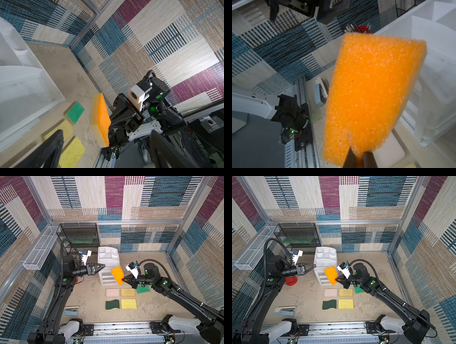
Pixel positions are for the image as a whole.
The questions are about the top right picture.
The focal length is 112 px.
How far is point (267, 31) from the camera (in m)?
0.513
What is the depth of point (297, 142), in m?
0.443
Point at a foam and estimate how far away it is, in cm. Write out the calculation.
Pixel: (371, 94)
Endpoints: (329, 89), (403, 109)
Span in the image = sqrt((403 - 329)^2 + (109 - 89)^2) = 77 px
Physical span: about 6.7 cm
Distance from the camera = focal length * physical span / span in the image = 112 * 6.7 / 77 = 9.7 cm
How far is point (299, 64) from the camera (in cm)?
66.2
